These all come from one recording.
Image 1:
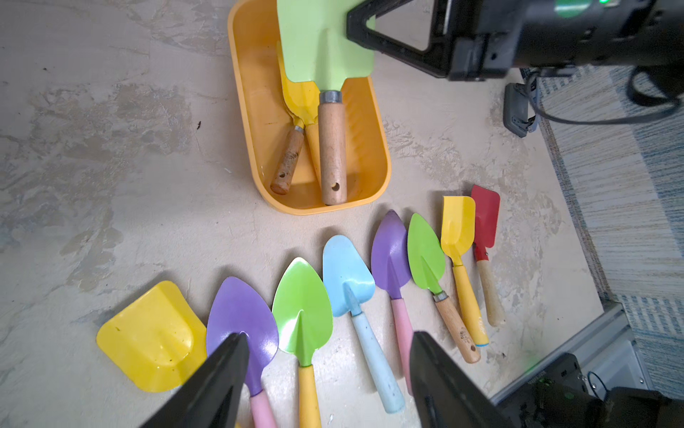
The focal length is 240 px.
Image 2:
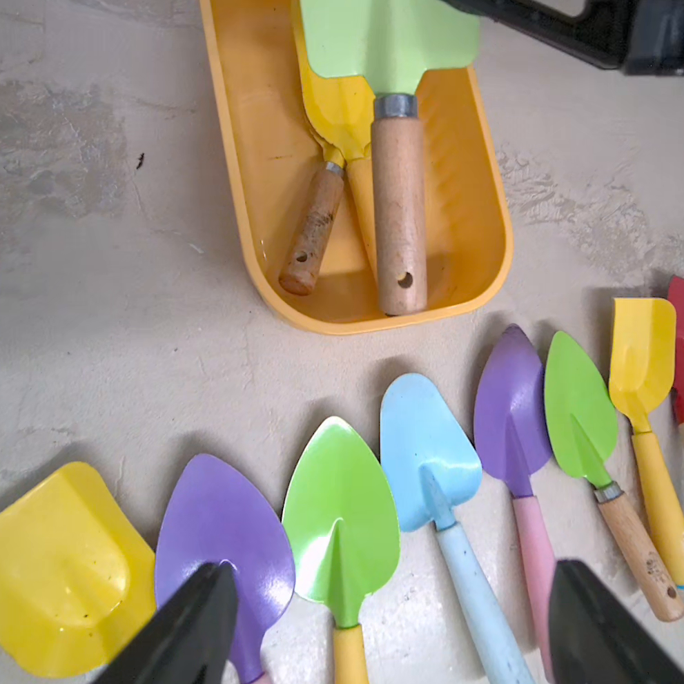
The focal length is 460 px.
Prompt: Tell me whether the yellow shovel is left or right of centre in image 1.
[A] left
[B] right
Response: [B] right

